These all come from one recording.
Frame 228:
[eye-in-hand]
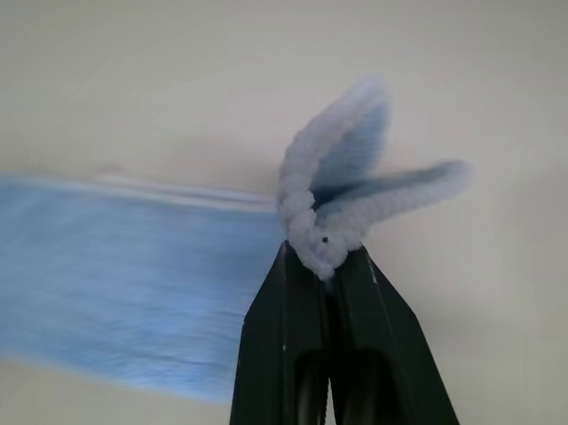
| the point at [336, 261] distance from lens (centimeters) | 6.8 |
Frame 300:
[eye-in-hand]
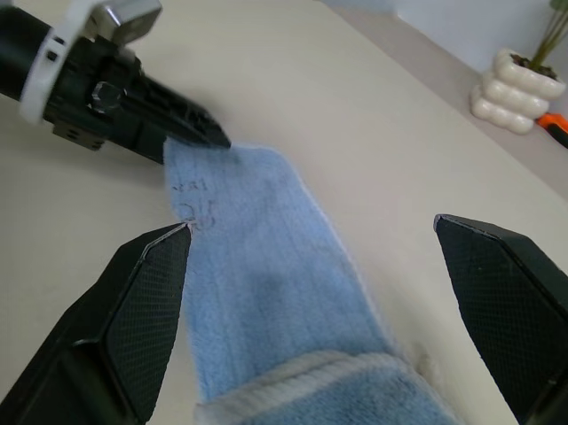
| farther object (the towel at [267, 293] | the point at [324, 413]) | towel at [267, 293] |
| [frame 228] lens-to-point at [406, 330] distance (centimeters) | 6.2 |
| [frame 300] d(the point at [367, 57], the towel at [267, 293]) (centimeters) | 48.6 |
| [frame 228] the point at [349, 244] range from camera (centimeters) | 7.2 |
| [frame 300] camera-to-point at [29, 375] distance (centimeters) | 5.2 |
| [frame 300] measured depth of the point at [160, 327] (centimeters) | 7.7 |
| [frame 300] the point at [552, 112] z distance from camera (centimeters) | 55.2 |
